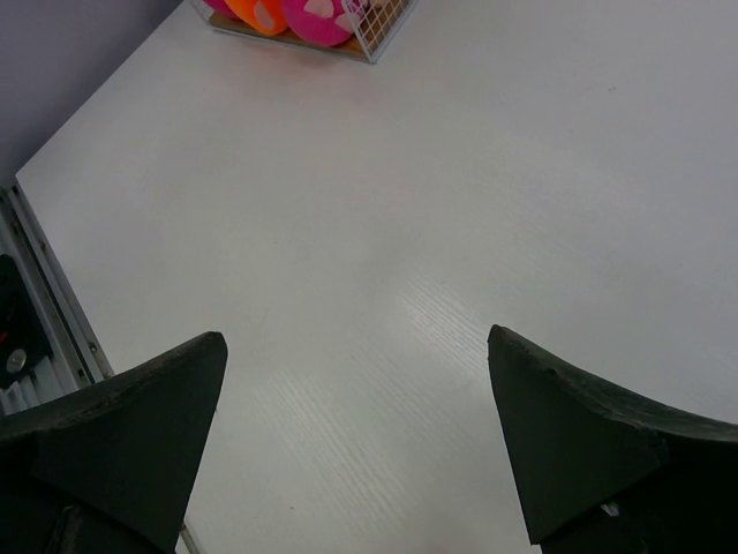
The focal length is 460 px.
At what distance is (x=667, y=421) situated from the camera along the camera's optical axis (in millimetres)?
72

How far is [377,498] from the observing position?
0.324 m

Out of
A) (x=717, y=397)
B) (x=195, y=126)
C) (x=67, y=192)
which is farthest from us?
(x=67, y=192)

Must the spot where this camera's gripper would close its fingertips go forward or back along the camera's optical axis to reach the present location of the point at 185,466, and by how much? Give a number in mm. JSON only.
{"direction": "back", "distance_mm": 33}

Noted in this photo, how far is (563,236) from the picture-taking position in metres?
0.346

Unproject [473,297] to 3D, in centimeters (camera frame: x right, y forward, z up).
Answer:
(7.9, 35.4, -1.3)

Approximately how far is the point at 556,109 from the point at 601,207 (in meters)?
0.103

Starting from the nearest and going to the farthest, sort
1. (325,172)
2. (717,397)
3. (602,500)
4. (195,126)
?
(602,500)
(717,397)
(325,172)
(195,126)

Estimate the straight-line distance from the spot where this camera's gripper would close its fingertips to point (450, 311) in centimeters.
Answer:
21.8

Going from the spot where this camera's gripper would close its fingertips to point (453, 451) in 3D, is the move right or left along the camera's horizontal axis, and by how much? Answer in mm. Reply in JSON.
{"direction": "right", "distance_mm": 63}

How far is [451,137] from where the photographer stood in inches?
16.47

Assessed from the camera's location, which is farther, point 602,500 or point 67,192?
point 67,192

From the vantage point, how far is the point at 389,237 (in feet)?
1.322

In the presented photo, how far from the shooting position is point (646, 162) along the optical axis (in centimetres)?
34.3

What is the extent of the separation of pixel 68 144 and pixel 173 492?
2.402 feet

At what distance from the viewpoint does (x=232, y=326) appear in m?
0.429

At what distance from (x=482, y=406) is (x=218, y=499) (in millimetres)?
227

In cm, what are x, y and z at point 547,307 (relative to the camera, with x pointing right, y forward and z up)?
(12.8, 33.1, -2.0)

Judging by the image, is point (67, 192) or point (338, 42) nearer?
point (338, 42)

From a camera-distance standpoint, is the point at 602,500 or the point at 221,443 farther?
the point at 221,443

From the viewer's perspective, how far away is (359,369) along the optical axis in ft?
1.201

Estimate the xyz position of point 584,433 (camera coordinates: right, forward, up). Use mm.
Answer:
(38, 81, -28)

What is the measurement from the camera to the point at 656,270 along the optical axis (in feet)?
1.027

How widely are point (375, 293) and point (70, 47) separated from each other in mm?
654

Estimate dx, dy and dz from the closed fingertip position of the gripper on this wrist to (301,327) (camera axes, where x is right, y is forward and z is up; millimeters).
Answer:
(-56, 252, -22)

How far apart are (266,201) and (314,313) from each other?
144 mm

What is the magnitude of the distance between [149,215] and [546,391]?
540 millimetres
